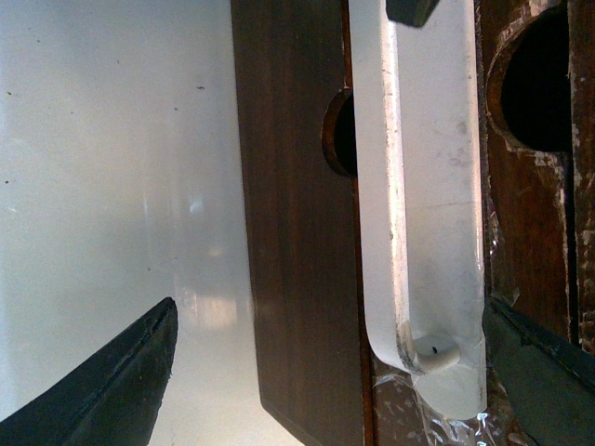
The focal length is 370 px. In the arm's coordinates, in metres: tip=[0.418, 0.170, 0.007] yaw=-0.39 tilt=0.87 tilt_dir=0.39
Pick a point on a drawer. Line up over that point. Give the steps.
Drawer: pixel (289, 233)
Going straight down, the gripper lands at: (138, 270)
Gap right in the image: about 0.059 m
Gap up in the image: about 0.023 m
Image right, in the arm's axes = (cos(yaw), sin(yaw)) = (cos(-0.39), sin(-0.39)) = (0.925, -0.380)
Image up, in the arm's axes = (-sin(yaw), cos(yaw)) = (0.380, 0.925)
Move = gap right * image right + gap up * image up = 0.059 * (0.925, -0.380) + 0.023 * (0.380, 0.925) = (0.063, -0.001) m
New position = tip + move = (0.418, 0.170) + (0.063, -0.001) = (0.481, 0.169) m
Length of the move = sqrt(0.063^2 + (-0.001)^2) = 0.063 m
Lined up before the move (within 0.02 m)? 0.063 >= 0.02, so no
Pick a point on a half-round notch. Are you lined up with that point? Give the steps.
Half-round notch: pixel (339, 135)
Going straight down, the gripper lands at: (138, 270)
Gap right in the image: about 0.047 m
Gap up in the image: about 0.066 m
Image right, in the arm's axes = (cos(yaw), sin(yaw)) = (cos(-0.39), sin(-0.39)) = (0.925, -0.380)
Image up, in the arm's axes = (-sin(yaw), cos(yaw)) = (0.380, 0.925)
Move = gap right * image right + gap up * image up = 0.047 * (0.925, -0.380) + 0.066 * (0.380, 0.925) = (0.069, 0.043) m
New position = tip + move = (0.418, 0.170) + (0.069, 0.043) = (0.487, 0.213) m
Length of the move = sqrt(0.069^2 + 0.043^2) = 0.081 m
Lined up (within 0.02 m)? 0.081 >= 0.02, so no
